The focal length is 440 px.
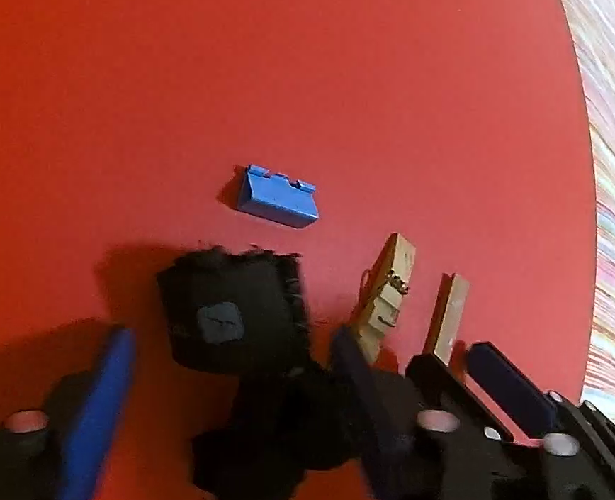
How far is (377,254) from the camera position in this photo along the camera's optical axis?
170mm

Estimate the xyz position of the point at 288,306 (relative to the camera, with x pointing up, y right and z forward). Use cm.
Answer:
(-1.5, -0.5, 11.1)

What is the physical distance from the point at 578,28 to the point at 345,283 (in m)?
0.658

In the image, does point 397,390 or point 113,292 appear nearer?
point 397,390

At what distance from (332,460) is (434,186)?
0.126 metres

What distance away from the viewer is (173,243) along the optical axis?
0.128 m

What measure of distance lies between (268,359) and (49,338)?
0.205 ft

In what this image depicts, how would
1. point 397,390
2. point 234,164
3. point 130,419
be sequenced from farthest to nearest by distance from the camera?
point 234,164, point 130,419, point 397,390

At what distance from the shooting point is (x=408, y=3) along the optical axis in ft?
0.648

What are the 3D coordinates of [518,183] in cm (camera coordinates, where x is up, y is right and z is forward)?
(3.7, 12.6, 23.4)

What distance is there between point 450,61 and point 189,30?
142 millimetres

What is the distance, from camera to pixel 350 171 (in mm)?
166

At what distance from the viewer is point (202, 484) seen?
116 mm

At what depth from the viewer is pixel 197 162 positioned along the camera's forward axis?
0.133m

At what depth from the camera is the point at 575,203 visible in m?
0.283

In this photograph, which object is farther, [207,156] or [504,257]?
[504,257]

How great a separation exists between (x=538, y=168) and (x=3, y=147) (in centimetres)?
28.3

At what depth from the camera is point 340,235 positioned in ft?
0.528

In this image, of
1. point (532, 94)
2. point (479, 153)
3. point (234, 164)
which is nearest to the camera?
point (234, 164)

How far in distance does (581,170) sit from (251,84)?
0.285m

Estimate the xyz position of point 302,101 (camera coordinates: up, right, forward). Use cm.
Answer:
(5.5, -0.1, 15.6)

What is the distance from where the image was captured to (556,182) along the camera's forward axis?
0.871 ft

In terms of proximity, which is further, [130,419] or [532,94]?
[532,94]
